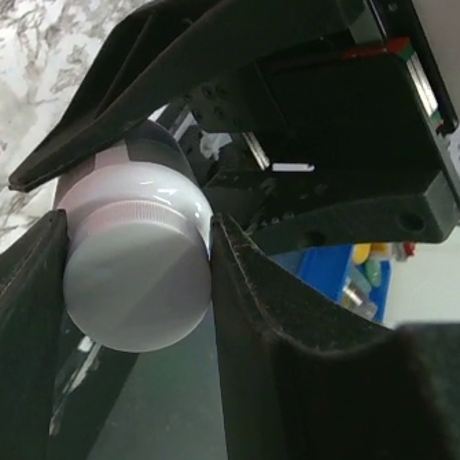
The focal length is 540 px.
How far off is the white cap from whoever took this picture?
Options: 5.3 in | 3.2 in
5.3 in
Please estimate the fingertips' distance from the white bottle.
0.5 in
